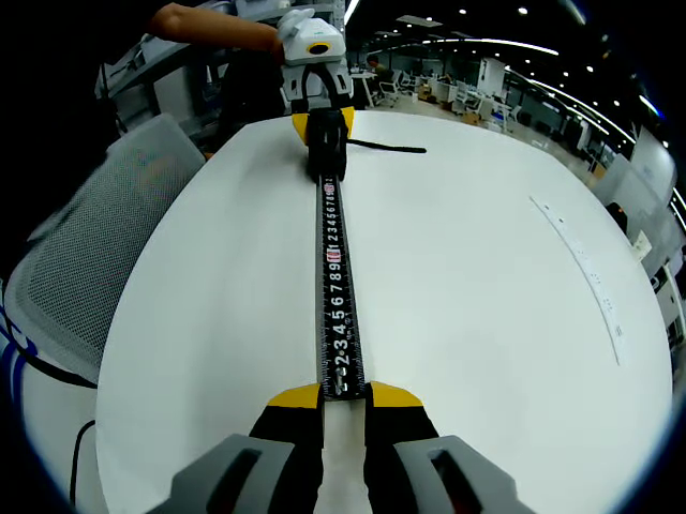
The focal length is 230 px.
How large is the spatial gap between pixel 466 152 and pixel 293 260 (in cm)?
39.6

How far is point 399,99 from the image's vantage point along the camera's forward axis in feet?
12.341

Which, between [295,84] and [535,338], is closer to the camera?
[535,338]

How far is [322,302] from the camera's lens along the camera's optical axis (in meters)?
0.152

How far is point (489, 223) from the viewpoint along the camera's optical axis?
22.3 centimetres

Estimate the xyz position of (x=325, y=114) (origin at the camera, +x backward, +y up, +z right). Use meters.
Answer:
(-0.212, 0.181, -0.024)

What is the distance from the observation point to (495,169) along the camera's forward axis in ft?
1.046

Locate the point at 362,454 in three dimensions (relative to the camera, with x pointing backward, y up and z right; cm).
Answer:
(-10.1, -10.6, 1.0)

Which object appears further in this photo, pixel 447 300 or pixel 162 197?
pixel 162 197

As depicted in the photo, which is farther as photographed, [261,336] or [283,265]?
[283,265]

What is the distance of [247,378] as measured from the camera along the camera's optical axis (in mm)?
130

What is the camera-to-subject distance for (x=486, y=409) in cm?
11.3

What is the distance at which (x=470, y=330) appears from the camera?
0.490 ft

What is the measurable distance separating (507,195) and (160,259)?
47.2 centimetres

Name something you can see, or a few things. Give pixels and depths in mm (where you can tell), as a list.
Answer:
- white power strip (584, 269)
- case (324, 142): 225 mm

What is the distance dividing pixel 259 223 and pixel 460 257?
7.91 inches

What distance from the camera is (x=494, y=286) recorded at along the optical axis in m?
0.172

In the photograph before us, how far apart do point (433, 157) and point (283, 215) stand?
0.865ft
